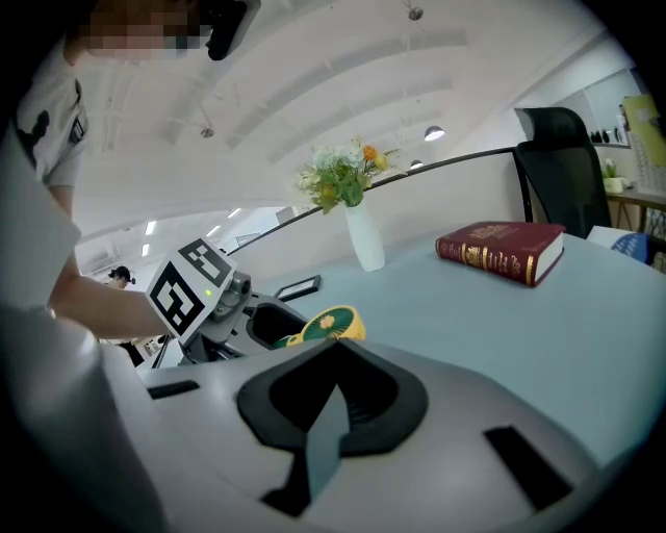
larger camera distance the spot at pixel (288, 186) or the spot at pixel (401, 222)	spot at pixel (288, 186)
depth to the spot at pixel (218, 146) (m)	2.48
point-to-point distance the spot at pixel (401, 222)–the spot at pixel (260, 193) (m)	4.13
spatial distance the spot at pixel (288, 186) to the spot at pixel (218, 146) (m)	2.39
